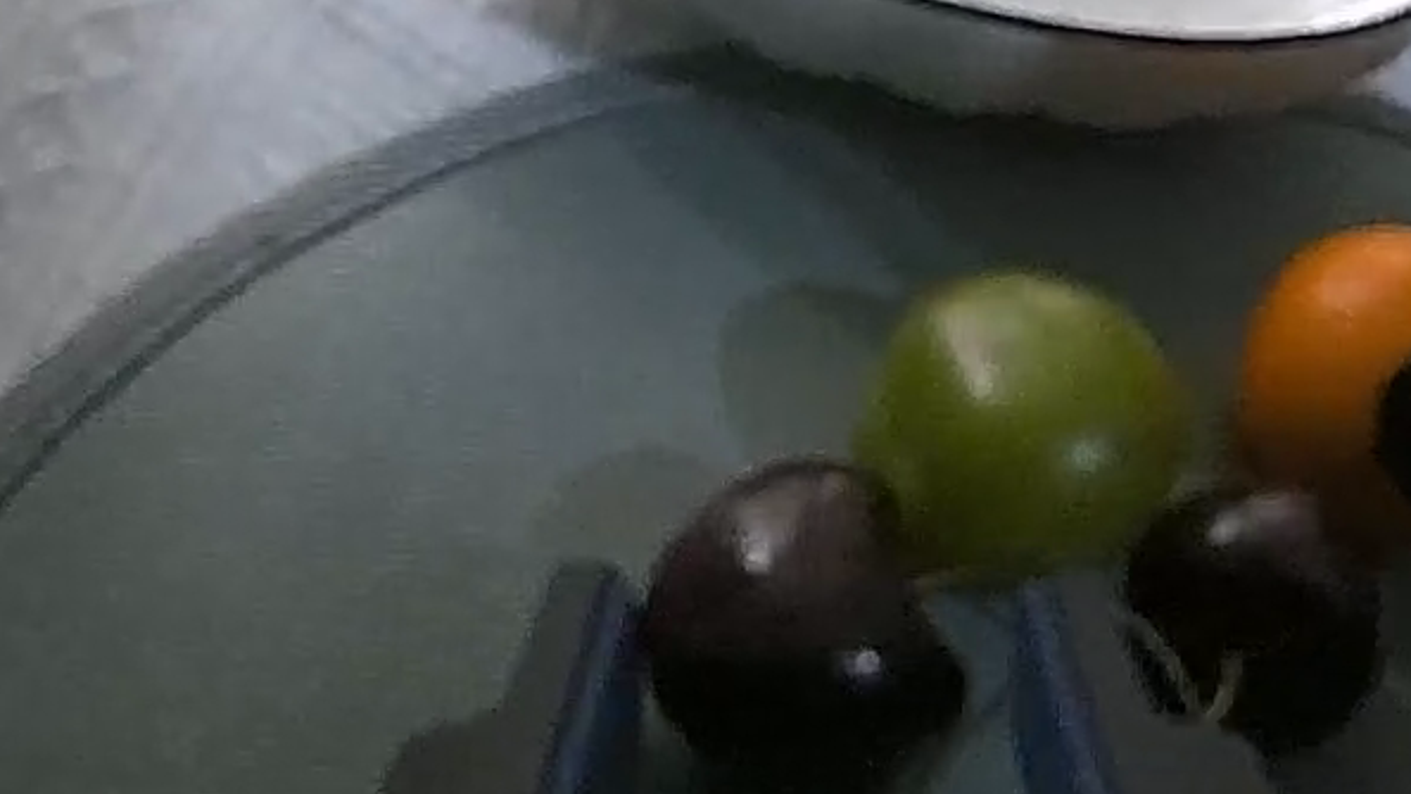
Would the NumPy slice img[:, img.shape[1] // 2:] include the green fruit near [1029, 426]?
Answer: yes
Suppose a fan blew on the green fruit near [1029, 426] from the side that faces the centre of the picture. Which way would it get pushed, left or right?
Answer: right
